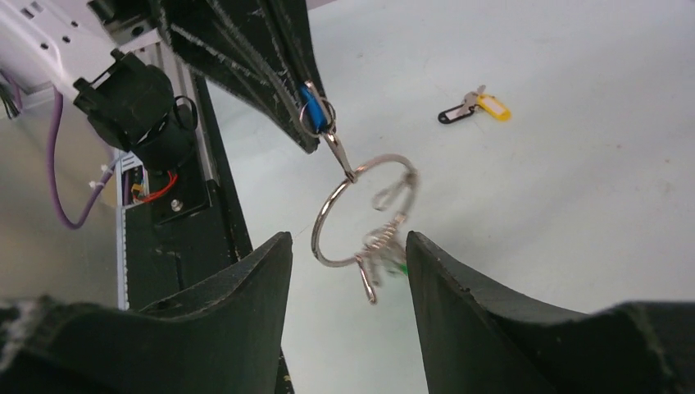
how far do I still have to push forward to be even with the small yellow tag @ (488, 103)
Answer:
29.9 cm
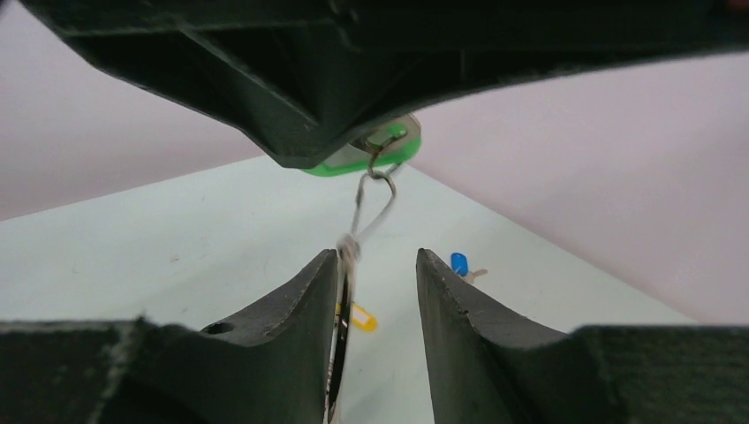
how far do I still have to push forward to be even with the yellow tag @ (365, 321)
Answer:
8.8 cm
